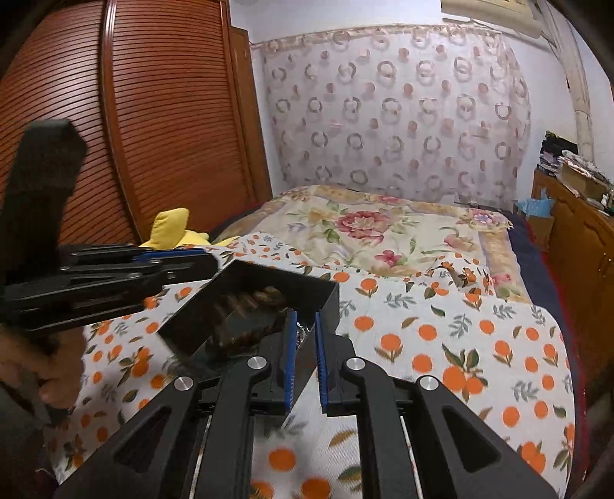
Q1. Where in the image can you see a black open jewelry box?
A1. (269, 284)

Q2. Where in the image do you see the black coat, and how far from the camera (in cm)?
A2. not visible

